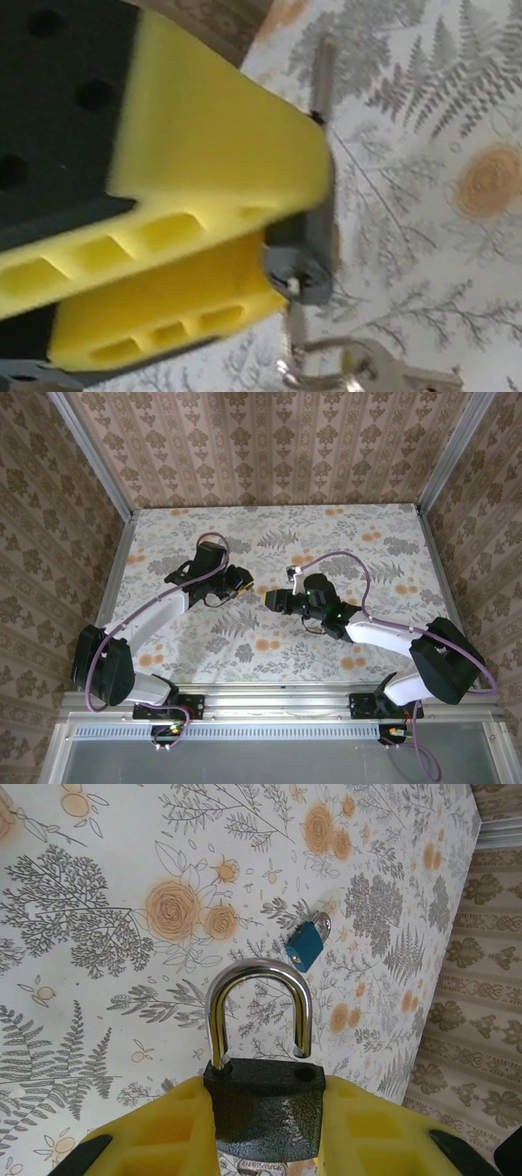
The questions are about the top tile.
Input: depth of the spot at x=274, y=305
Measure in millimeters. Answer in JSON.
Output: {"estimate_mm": 151}
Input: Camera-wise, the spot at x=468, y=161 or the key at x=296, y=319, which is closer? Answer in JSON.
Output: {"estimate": "key at x=296, y=319"}
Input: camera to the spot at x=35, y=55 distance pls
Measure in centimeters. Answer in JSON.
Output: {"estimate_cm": 11.5}
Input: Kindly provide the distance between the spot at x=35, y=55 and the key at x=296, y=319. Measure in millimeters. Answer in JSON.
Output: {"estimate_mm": 73}
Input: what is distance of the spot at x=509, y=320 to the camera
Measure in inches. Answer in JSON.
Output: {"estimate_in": 10.4}
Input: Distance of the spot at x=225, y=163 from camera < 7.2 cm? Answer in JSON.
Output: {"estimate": false}
